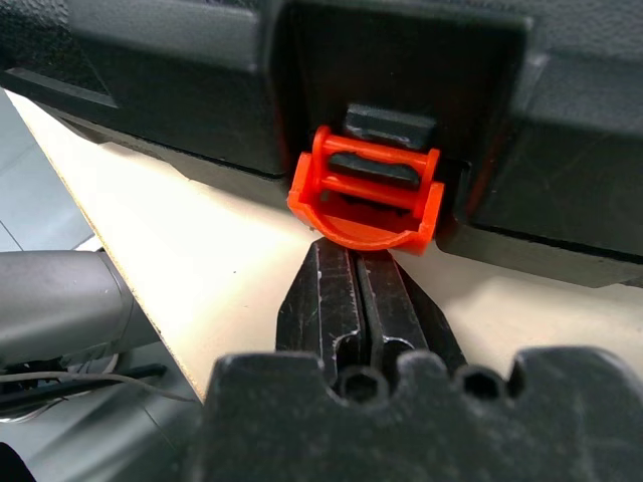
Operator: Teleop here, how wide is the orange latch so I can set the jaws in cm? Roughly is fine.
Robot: 3 centimeters.
